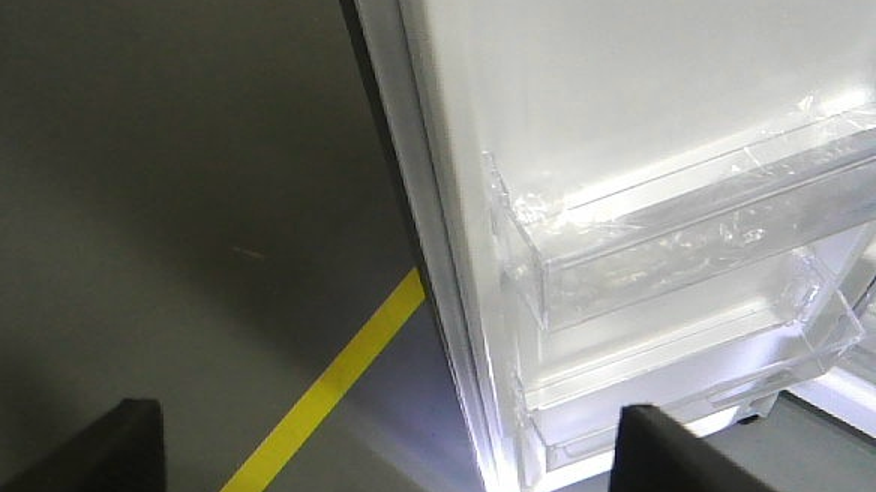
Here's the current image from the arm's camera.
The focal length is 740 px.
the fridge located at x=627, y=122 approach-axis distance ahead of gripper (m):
0.319
